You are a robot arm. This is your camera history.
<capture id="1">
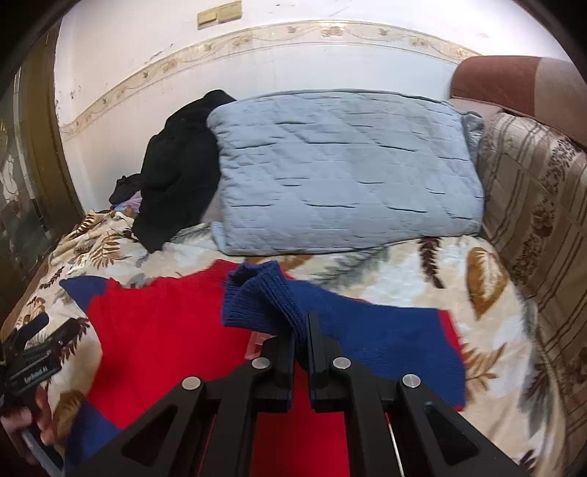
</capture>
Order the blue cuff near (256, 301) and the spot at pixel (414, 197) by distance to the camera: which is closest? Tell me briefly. The blue cuff near (256, 301).
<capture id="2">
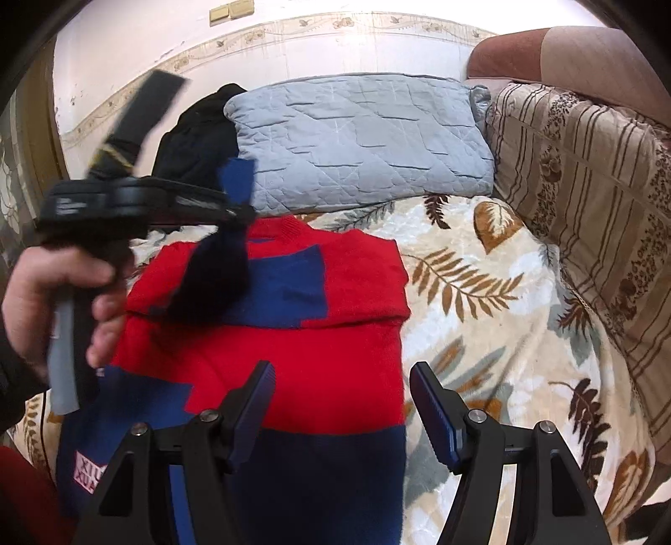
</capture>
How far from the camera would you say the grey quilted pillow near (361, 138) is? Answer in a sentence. It's roughly 434 millimeters from the lens.
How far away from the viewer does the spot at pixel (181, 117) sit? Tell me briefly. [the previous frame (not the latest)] 557 millimeters from the camera.
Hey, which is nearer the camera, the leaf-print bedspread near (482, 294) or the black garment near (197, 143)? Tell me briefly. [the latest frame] The leaf-print bedspread, I think.
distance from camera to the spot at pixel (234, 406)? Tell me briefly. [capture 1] Close to 55 millimeters.
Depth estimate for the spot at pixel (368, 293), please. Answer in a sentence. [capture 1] It's about 331 millimeters away.
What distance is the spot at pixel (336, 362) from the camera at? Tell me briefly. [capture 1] Somewhere near 77 millimeters.
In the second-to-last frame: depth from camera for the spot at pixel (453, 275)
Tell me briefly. About 312 millimeters from the camera.
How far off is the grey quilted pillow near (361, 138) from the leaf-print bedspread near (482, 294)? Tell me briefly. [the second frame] Around 362 millimeters.
